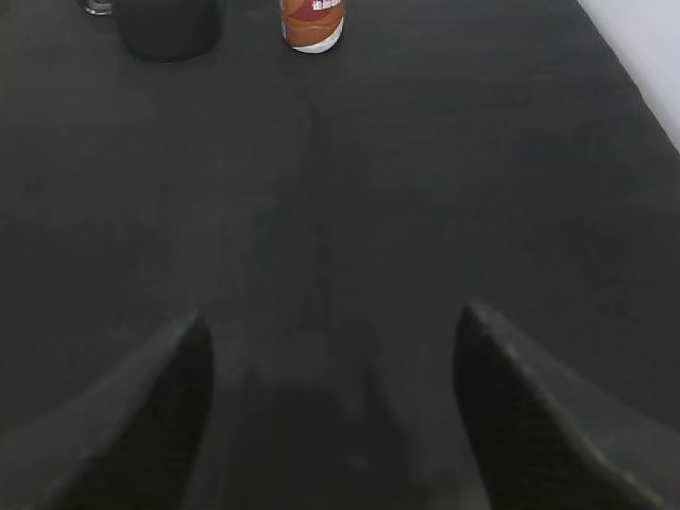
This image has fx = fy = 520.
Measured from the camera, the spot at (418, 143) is 13.3in away.
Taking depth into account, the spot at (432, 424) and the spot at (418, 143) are 7.0in apart.
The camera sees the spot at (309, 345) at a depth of 9.8in.
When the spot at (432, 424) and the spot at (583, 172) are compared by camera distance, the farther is the spot at (583, 172).
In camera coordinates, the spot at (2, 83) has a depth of 14.5in.
